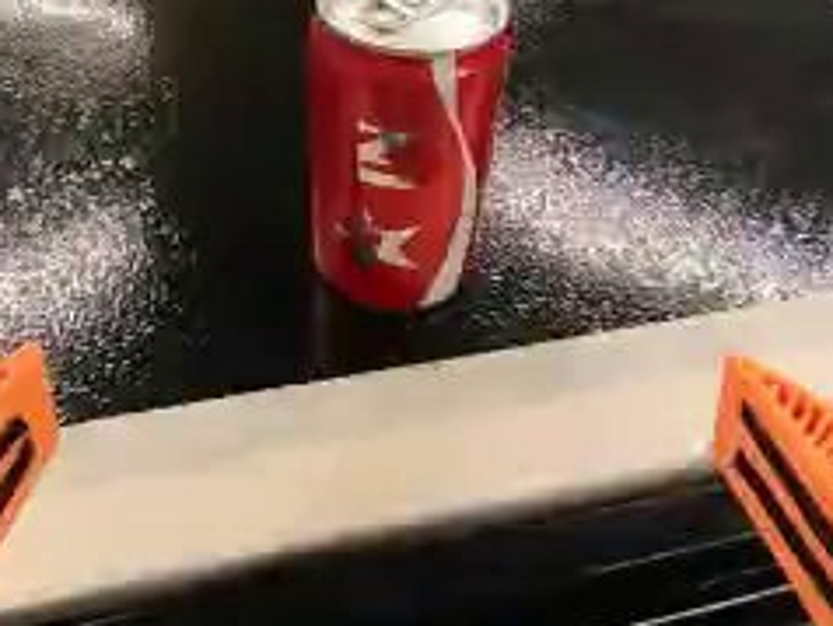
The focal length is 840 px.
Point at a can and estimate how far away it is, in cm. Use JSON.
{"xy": [411, 138], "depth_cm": 24.1}
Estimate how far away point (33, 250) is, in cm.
29.6
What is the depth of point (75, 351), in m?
0.27
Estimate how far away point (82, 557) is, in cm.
21.7
